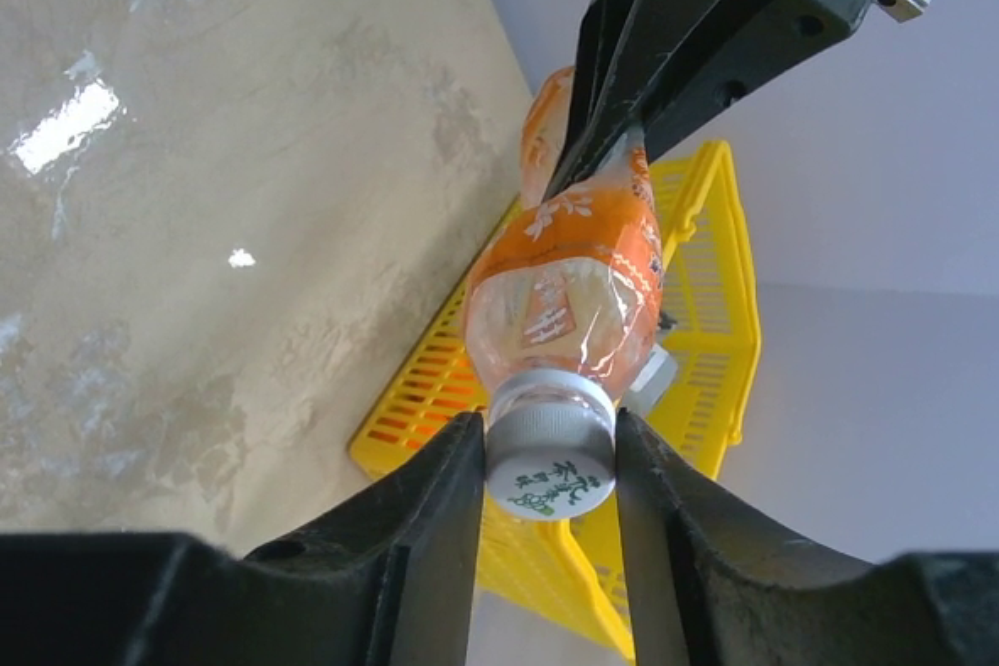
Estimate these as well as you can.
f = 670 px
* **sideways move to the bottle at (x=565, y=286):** right: 0.4 centimetres
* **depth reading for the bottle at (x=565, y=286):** 16.6 centimetres
